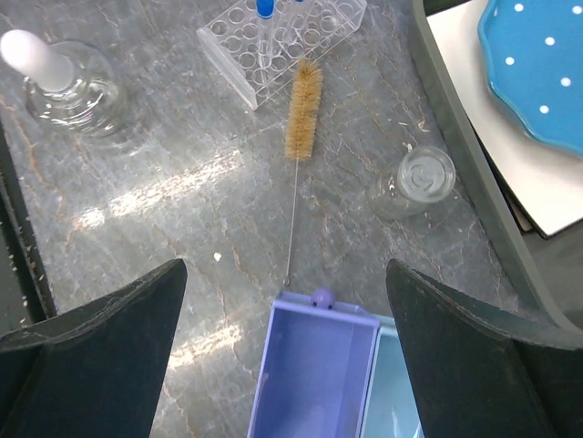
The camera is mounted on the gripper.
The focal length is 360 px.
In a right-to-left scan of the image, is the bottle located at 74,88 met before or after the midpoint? After.
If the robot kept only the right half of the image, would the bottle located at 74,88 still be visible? No.
